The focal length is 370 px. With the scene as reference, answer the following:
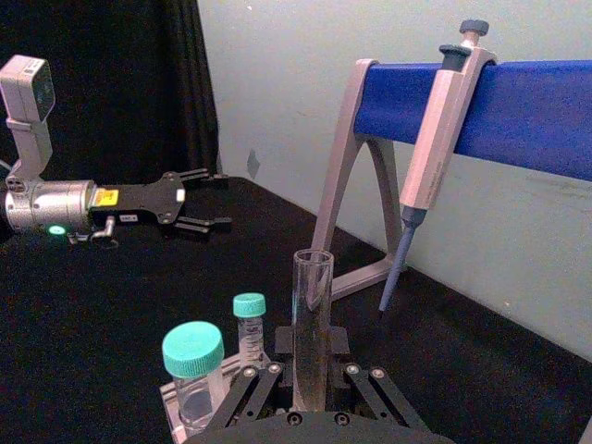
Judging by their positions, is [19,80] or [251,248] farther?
[251,248]

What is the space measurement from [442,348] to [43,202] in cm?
43.1

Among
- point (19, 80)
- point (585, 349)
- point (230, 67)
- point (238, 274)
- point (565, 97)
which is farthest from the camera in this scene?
point (230, 67)

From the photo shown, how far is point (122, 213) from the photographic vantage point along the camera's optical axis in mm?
388

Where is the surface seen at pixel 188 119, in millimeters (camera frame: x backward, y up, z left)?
(-978, 276, 284)

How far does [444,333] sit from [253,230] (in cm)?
35.5

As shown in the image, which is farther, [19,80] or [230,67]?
[230,67]

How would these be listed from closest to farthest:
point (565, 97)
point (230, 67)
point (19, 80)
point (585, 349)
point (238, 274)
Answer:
point (565, 97) → point (19, 80) → point (585, 349) → point (238, 274) → point (230, 67)

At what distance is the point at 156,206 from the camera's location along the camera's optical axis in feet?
1.292

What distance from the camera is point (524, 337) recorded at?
37.6cm

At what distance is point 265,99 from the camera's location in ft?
2.460

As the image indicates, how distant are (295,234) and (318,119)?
0.199 meters

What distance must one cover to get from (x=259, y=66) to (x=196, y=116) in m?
0.315

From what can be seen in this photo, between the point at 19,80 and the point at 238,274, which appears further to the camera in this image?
the point at 238,274

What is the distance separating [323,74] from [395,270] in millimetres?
392

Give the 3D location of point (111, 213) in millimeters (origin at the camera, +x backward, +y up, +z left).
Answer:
(-386, 9, 194)

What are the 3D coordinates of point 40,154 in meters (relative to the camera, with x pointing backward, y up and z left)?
(-0.332, 0.063, 0.233)

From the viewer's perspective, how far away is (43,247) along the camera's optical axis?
0.597 meters

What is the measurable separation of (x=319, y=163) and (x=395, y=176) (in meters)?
0.232

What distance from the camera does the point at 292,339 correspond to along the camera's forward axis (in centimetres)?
14.8

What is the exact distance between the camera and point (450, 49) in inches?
9.55

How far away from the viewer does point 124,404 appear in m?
0.310

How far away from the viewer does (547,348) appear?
361mm
